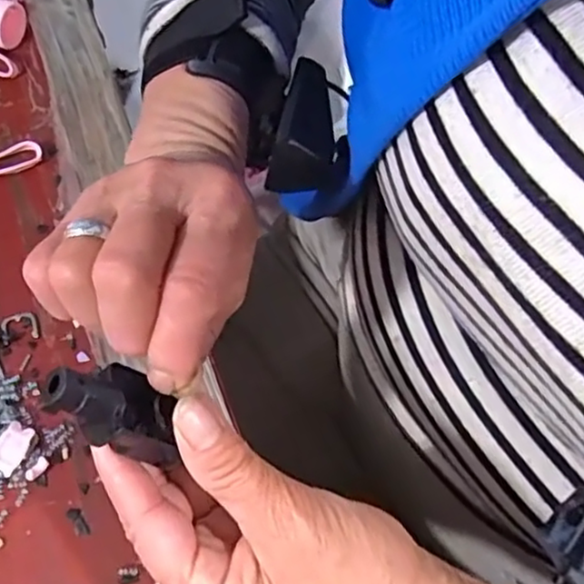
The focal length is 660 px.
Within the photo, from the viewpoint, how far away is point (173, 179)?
209mm

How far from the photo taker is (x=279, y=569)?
0.672 feet

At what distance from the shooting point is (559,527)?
0.245 m

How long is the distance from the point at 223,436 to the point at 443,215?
97 millimetres

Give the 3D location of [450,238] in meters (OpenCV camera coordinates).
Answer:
(0.045, -0.017, 0.222)

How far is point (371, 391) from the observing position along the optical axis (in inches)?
14.33

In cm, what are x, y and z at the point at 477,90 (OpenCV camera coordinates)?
(4.8, -5.8, 20.3)

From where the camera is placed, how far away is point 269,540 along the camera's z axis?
20.5cm

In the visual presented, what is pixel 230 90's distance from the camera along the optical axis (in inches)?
11.13

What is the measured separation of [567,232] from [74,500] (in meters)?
0.220

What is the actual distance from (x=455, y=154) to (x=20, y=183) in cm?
26.3

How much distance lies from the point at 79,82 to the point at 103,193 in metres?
0.221

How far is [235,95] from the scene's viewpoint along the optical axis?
28.4 cm

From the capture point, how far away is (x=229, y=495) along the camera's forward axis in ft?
0.680

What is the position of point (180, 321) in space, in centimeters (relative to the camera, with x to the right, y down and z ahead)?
(-3.5, 0.8, 19.7)

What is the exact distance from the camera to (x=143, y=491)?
0.689ft
